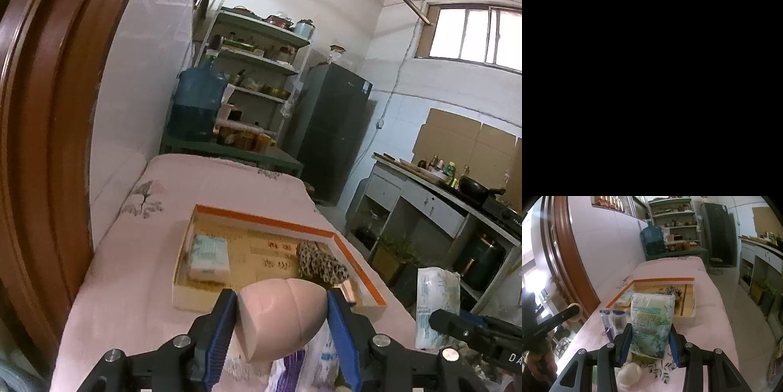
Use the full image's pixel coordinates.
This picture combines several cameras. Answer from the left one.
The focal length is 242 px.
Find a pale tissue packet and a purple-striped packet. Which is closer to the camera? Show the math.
Pale tissue packet: pixel (208, 258), depth ≈ 30.1 cm
Purple-striped packet: pixel (283, 380), depth ≈ 18.1 cm
Comparison: 18.1 < 30.1
Answer: purple-striped packet
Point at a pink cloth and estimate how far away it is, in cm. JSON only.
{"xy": [136, 299], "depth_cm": 23.6}
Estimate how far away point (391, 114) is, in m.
2.099
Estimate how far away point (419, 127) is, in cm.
180.2
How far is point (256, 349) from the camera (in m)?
0.093
